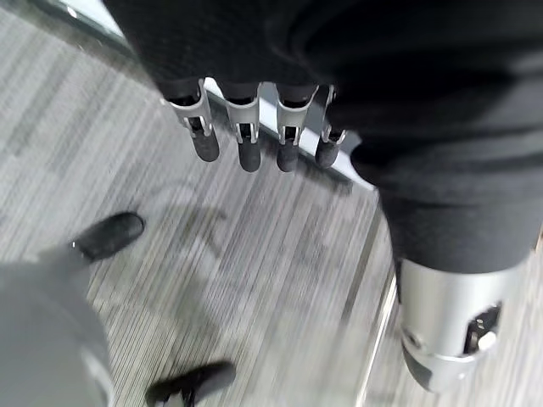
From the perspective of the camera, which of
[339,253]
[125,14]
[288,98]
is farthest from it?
[339,253]

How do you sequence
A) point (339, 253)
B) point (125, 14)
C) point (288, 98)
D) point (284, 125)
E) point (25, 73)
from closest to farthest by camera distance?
point (125, 14)
point (288, 98)
point (284, 125)
point (25, 73)
point (339, 253)

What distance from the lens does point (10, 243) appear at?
46.1cm

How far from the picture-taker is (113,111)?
50.6cm

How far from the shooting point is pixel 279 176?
62.6 cm

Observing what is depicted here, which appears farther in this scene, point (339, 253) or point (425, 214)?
point (339, 253)

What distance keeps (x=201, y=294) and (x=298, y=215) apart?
28.5 cm

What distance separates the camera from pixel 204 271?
57.8 cm

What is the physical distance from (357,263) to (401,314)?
65.3cm

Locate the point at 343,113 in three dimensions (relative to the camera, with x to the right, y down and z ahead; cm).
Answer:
(1.6, -2.5, 6.3)

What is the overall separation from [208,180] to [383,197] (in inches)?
21.08

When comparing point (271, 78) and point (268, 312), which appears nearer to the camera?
point (271, 78)

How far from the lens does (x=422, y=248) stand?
7.1cm

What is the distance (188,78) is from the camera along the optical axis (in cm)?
7.9

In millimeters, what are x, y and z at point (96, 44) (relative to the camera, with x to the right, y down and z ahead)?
(-339, -327, 497)

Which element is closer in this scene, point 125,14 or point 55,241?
point 125,14

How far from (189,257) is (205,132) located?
463 mm

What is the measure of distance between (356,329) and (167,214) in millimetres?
571

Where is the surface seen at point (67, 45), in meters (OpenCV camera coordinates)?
(-0.382, -0.316, 0.481)

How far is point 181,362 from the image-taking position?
57.1cm

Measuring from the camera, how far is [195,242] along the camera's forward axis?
1.865 ft

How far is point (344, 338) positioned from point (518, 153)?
75.5 centimetres

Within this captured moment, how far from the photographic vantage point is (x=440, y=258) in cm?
7.0
